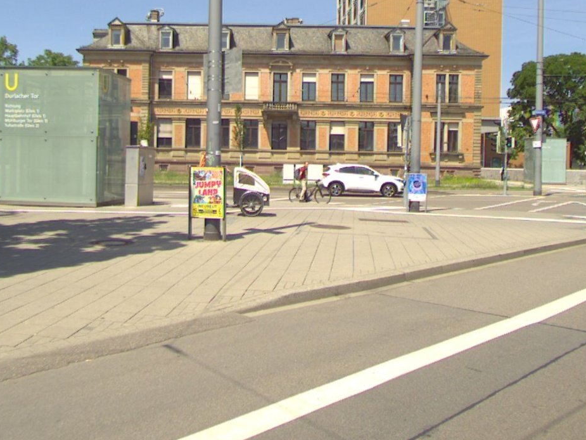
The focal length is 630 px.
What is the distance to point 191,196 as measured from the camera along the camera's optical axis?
11.0m

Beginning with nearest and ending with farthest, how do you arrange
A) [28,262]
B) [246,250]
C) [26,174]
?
[28,262]
[246,250]
[26,174]

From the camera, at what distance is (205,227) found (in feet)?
36.6

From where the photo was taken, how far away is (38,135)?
63.3 ft

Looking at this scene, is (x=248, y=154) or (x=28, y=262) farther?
(x=248, y=154)

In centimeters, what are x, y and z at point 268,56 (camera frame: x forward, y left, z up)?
(5521, 219, 1407)

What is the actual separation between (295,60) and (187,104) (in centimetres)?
1038

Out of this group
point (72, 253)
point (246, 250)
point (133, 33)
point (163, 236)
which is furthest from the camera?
point (133, 33)

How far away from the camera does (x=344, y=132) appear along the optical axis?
56417 millimetres

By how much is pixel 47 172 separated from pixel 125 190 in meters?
2.40

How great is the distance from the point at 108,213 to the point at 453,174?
44.0 meters

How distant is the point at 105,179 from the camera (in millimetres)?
19344

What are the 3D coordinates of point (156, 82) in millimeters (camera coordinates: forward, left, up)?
(55139, 12302, 11821)

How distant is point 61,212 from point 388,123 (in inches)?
1717

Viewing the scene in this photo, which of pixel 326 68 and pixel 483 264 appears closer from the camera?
pixel 483 264

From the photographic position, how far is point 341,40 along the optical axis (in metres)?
55.7

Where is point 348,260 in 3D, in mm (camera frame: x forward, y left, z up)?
(9280, -790, -558)

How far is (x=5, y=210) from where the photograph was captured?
16.2 metres

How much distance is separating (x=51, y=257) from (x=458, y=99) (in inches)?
2023

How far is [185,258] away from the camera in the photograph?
354 inches

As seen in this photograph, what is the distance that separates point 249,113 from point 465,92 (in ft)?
62.7

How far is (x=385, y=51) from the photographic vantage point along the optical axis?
181ft

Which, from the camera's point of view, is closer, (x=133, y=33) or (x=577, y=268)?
(x=577, y=268)
